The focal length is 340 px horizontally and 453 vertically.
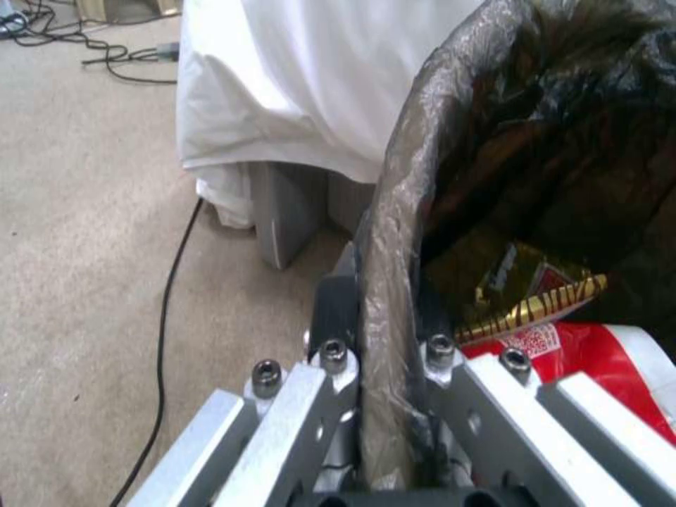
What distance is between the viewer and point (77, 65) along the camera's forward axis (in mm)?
966

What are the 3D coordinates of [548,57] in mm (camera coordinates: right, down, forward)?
(90, -63, 145)

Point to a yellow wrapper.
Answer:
(529,302)

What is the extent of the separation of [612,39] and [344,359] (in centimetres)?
14.7

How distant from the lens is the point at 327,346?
101mm

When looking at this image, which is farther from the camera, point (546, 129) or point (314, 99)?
point (314, 99)

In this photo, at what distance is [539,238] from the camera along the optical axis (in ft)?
0.633

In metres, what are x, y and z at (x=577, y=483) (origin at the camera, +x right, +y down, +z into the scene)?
(0.043, 0.030, 0.061)

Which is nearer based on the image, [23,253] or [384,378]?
[384,378]

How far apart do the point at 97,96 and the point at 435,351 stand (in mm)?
1041

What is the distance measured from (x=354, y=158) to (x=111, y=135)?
70.7 centimetres

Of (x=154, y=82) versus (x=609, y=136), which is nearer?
(x=609, y=136)

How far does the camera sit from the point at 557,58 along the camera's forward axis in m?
0.145

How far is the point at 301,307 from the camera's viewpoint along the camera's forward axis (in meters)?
0.487

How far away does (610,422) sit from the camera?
7.3 cm

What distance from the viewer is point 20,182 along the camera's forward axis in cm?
64.3

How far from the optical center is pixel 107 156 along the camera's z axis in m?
0.706

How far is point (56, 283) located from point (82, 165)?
0.864ft
